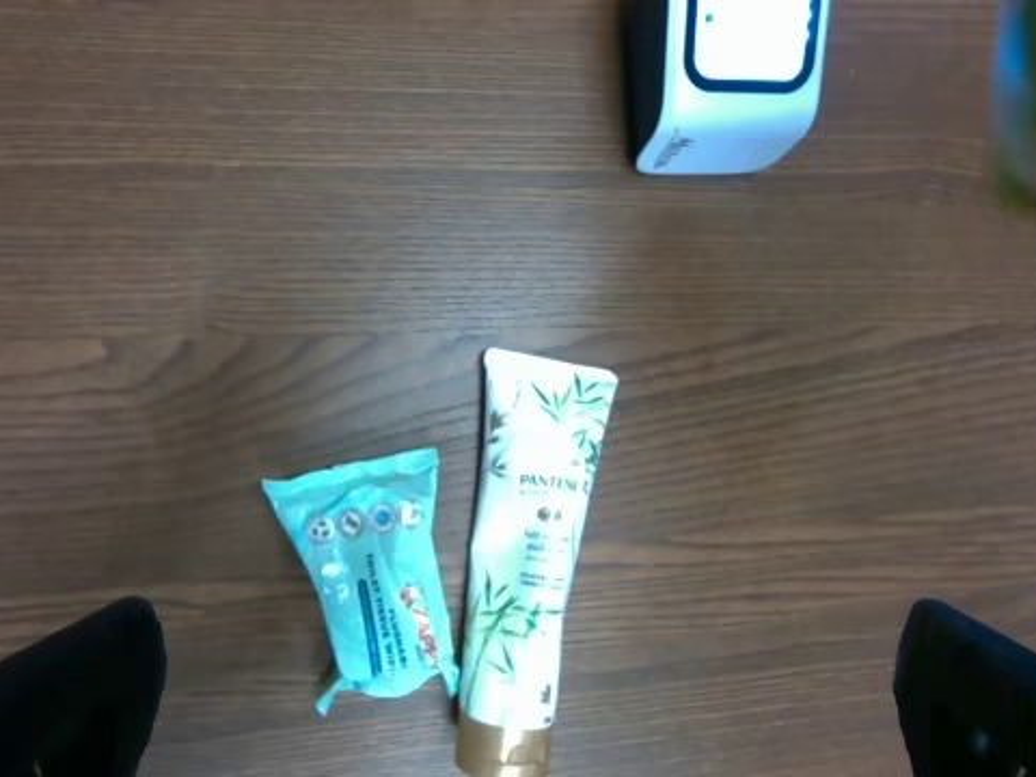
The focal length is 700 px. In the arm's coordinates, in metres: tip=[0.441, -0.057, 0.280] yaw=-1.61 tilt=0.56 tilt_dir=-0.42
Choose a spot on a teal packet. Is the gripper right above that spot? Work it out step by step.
Teal packet: pixel (355, 508)
Going straight down, the gripper lands at: (397, 487)
Offset right in the image ~ -0.021 m
Offset up in the image ~ -0.010 m
Image right, in the arm's axes = (cos(yaw), sin(yaw)) = (cos(-1.61), sin(-1.61)) = (-0.039, -0.999)
Image up, in the arm's axes = (-sin(yaw), cos(yaw)) = (0.999, -0.039)
Move = offset right * image right + offset up * image up = -0.021 * (-0.039, -0.999) + (-0.010) * (0.999, -0.039) = (-0.009, 0.021) m
Goal = tip + move = (0.441, -0.057) + (-0.009, 0.021) = (0.432, -0.036) m
Length of the move = sqrt((-0.009)**2 + 0.021**2) = 0.023 m
Lined up (within 0.02 m)? 0.023 >= 0.02, so no
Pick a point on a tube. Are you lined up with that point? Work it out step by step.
Tube: pixel (547, 396)
Going straight down, the gripper lands at: (397, 487)
Offset right in the image ~ 0.077 m
Offset up in the image ~ 0.047 m
Image right, in the arm's axes = (cos(yaw), sin(yaw)) = (cos(-1.61), sin(-1.61)) = (-0.039, -0.999)
Image up, in the arm's axes = (-sin(yaw), cos(yaw)) = (0.999, -0.039)
Move = offset right * image right + offset up * image up = 0.077 * (-0.039, -0.999) + 0.047 * (0.999, -0.039) = (0.044, -0.079) m
Goal = tip + move = (0.441, -0.057) + (0.044, -0.079) = (0.485, -0.136) m
Length of the move = sqrt(0.044**2 + (-0.079)**2) = 0.090 m
Lined up (within 0.02 m)? 0.090 >= 0.02, so no
